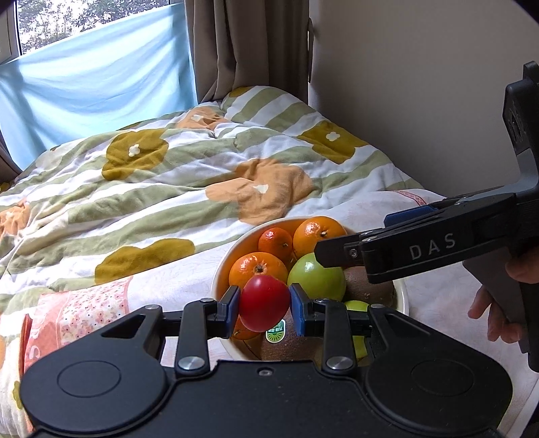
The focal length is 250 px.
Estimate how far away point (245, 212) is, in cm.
60.0
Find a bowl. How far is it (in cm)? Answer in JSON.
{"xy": [238, 350], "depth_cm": 19.7}
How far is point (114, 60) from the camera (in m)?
0.864
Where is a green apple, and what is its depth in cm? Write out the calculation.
Location: (320, 282)
Opposite edges: (293, 265), (344, 293)
Size in pixels = sqrt((344 - 293)^2 + (293 - 265)^2) = 58 px
Real size ≈ 5.4 cm
Depth = focal length * real size / size in pixels = 250 * 5.4 / 58 = 23.3 cm
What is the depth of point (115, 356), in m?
0.057
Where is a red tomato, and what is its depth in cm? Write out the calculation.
Location: (264, 298)
Opposite edges: (249, 329), (276, 278)
Size in pixels = sqrt((276 - 249)^2 + (329 - 278)^2) = 58 px
Real size ≈ 3.4 cm
Depth = focal length * real size / size in pixels = 250 * 3.4 / 58 = 14.7 cm
